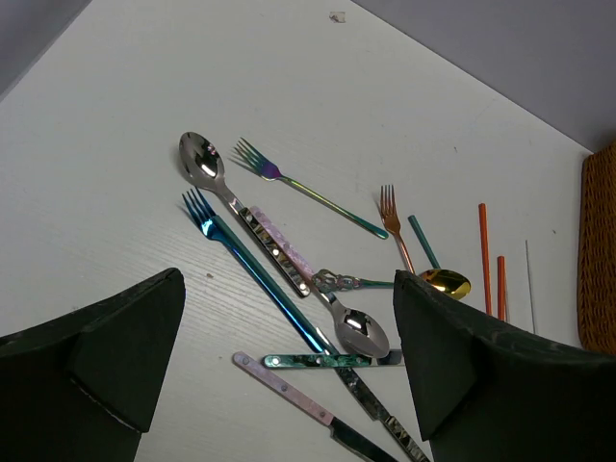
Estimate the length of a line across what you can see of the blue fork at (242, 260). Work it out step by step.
Physical size ≈ 21.6 cm
Edges: (185, 194), (321, 351)
Size in pixels = sqrt((321 - 185)^2 + (351 - 194)^2) = 208 px
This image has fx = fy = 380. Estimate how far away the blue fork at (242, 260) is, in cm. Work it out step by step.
Depth = focal length * physical size / size in pixels = 380 * 21.6 / 208 = 39.5 cm
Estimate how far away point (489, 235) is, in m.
0.528
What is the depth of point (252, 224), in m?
0.399
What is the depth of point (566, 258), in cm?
57.1
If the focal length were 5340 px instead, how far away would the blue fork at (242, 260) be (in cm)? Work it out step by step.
Depth = focal length * physical size / size in pixels = 5340 * 21.6 / 208 = 554.5 cm
